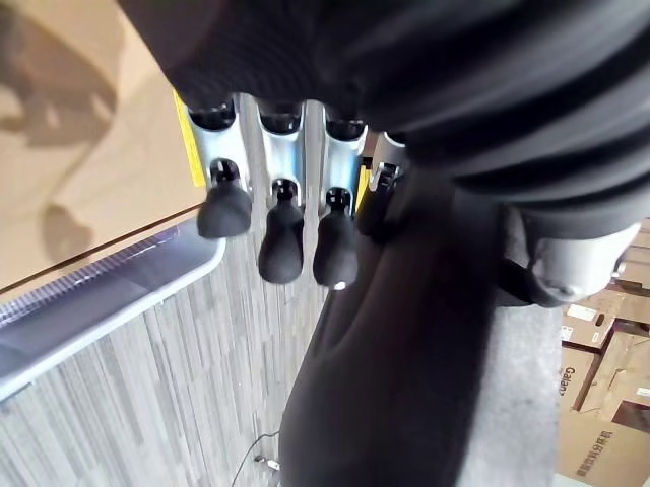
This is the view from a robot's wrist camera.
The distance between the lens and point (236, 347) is 126.4 centimeters.
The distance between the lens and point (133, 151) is 26.8 centimeters.
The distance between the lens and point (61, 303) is 34.0 centimeters.
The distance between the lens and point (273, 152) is 12.0 centimeters.
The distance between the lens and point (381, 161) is 12.8 centimeters.
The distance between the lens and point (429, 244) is 12.4 centimeters.
